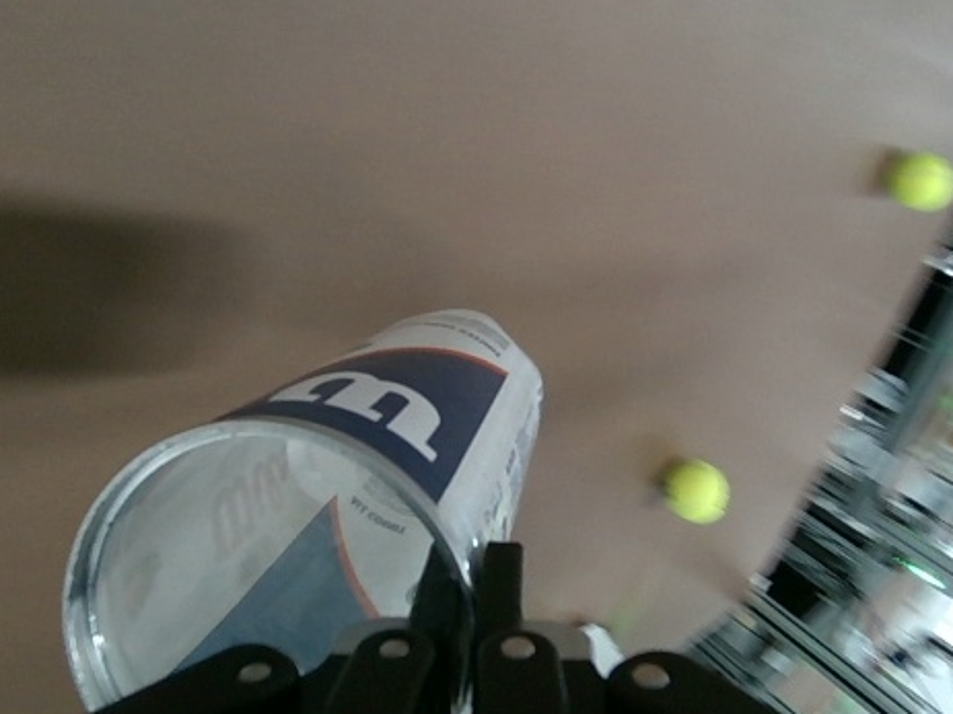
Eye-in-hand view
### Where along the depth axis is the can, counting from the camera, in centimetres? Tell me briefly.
Estimated at 18.8 centimetres.

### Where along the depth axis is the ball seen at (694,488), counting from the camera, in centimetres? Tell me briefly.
Estimated at 88.0 centimetres.

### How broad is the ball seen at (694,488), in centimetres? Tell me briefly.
Close to 7.6 centimetres.

